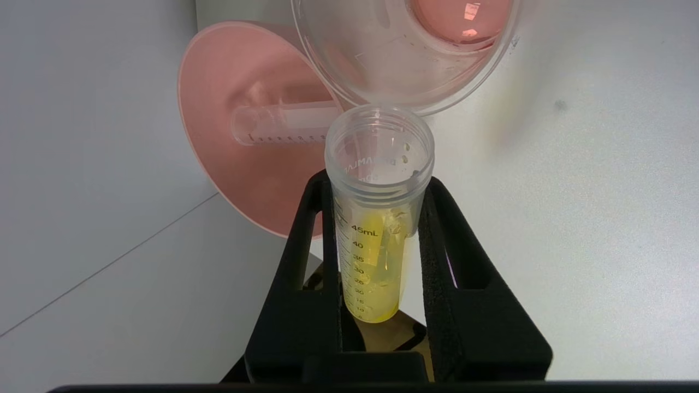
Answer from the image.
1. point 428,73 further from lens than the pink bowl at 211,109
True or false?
false
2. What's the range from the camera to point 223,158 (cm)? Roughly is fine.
~28 centimetres
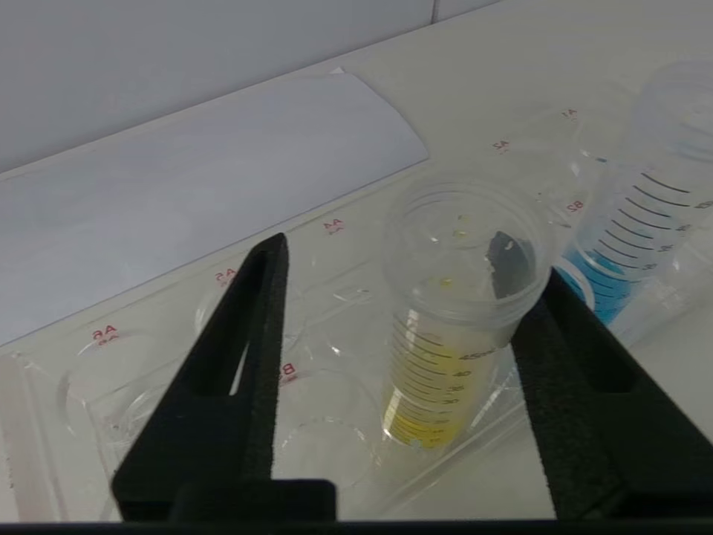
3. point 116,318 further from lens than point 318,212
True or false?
false
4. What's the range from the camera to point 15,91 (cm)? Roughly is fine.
~25 centimetres
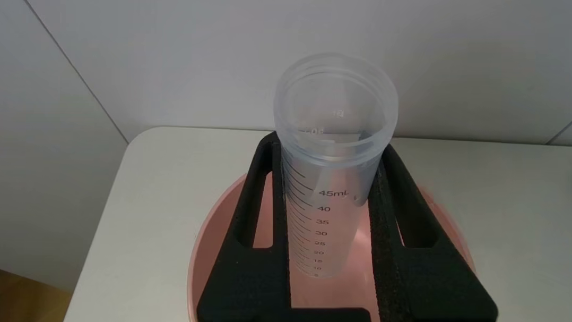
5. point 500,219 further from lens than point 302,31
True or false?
true
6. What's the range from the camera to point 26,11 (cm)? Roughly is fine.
~21 centimetres
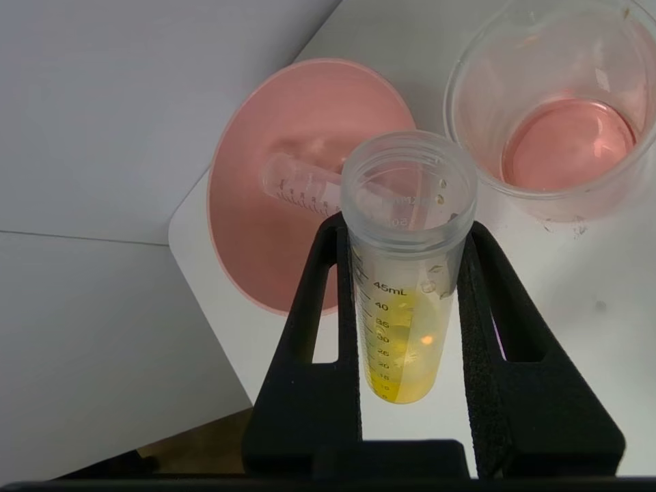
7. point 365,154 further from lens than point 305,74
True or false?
false
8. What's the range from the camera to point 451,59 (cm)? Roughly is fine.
~29 centimetres
